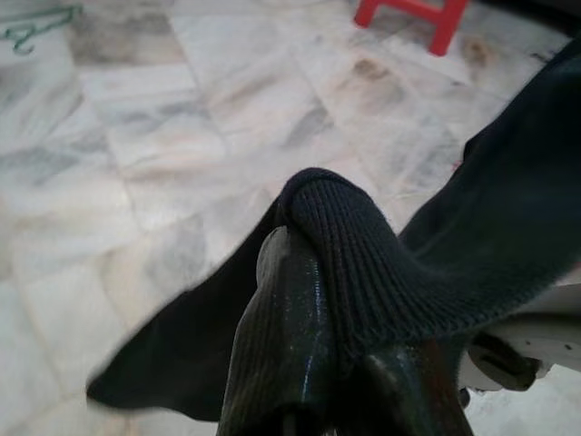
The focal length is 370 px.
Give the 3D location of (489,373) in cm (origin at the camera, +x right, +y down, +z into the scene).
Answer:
(21.5, 17.4, 40.4)

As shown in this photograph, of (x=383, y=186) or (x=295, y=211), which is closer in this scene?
(x=295, y=211)

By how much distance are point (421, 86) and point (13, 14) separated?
128.3 centimetres

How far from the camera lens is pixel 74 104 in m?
0.98

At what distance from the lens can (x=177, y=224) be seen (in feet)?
2.83

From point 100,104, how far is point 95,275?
1.589 ft

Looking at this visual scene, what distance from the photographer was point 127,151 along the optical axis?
933 millimetres

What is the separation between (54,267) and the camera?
79.2 centimetres

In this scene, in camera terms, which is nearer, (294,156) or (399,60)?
(294,156)

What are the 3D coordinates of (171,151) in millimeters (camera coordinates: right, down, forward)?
(-323, -170, 947)

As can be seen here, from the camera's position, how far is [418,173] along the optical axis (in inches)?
40.04

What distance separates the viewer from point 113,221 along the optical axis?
0.85 metres

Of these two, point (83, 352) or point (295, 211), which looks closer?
point (295, 211)

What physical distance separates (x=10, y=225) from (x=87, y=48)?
580 millimetres

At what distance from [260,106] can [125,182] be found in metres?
0.42

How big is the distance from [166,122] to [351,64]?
23.86 inches

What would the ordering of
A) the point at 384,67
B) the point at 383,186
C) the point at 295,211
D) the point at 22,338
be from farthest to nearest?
the point at 384,67 > the point at 383,186 > the point at 22,338 > the point at 295,211

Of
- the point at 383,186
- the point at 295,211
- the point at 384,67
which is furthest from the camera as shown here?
the point at 384,67

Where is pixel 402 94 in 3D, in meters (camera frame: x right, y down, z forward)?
(0.334, -0.381, 1.143)

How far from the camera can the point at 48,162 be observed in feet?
2.94

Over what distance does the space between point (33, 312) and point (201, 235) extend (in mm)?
372

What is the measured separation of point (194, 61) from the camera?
1099 mm

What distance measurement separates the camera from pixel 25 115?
94.9 centimetres
